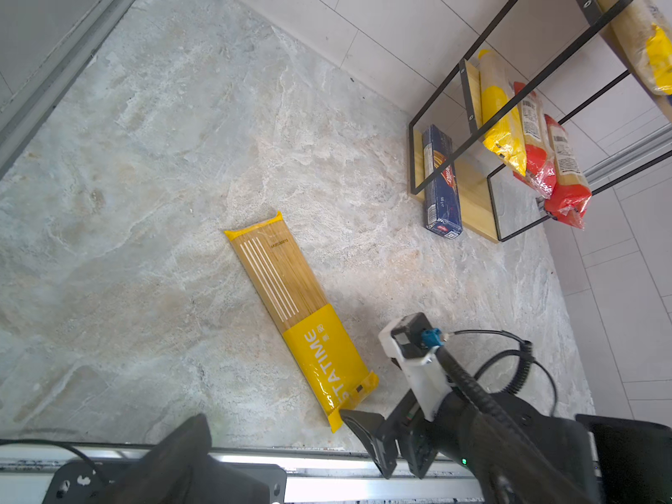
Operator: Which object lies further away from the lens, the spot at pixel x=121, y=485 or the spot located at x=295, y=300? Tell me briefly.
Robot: It would be the spot located at x=295, y=300.
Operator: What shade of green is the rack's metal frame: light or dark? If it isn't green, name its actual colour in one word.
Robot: Black
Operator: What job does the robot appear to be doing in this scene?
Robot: It seems to be picking up a dropped food pack, perhaps to put it back on the rack.
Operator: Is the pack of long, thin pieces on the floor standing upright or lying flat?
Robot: It is lying flat on the floor.
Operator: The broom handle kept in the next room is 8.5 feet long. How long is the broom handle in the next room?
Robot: 8.5 feet
